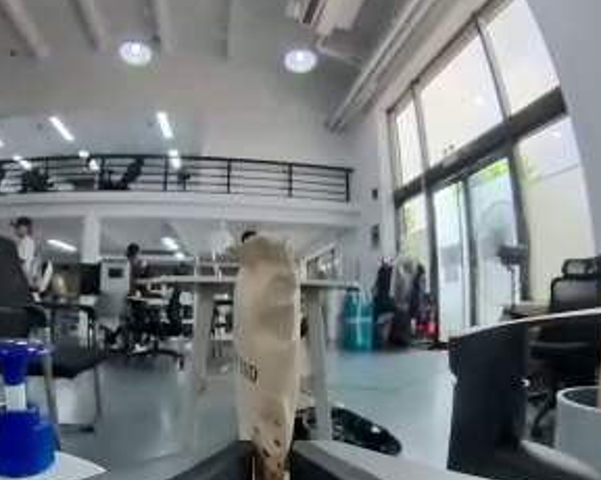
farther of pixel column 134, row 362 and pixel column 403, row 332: Pixel column 403, row 332
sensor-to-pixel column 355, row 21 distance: 4.69 metres
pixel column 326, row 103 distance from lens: 6.23 metres
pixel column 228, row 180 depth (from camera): 5.58 metres
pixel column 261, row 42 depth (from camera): 5.34 metres
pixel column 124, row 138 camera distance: 5.45 metres
